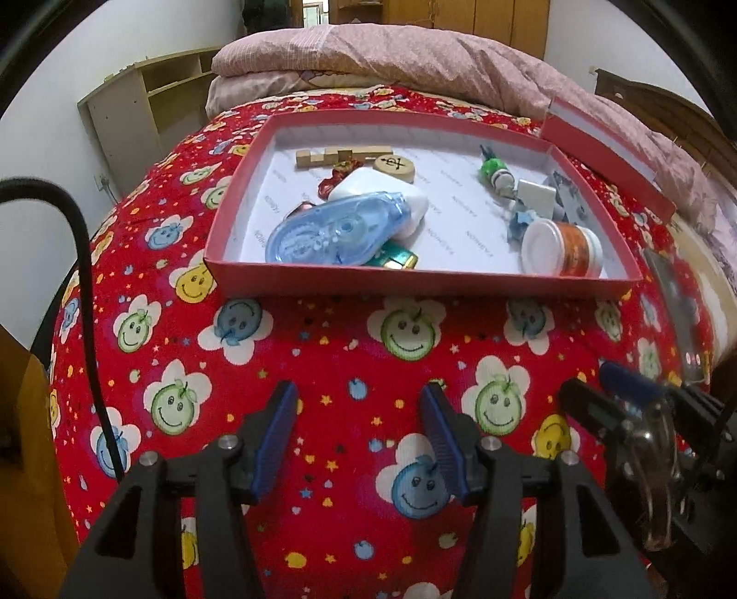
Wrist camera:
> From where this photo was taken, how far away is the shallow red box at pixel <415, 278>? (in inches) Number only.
4.7
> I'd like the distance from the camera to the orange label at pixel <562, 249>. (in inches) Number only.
4.6
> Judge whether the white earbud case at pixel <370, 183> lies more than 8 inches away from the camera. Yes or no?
No.
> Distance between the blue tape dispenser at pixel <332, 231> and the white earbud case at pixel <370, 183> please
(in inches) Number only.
1.9
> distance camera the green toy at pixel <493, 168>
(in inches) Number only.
7.1
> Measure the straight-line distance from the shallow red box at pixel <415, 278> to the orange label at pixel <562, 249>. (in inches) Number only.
3.4
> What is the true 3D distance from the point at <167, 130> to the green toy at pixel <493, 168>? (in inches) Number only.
72.0
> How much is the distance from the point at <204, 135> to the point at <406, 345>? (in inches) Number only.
16.3
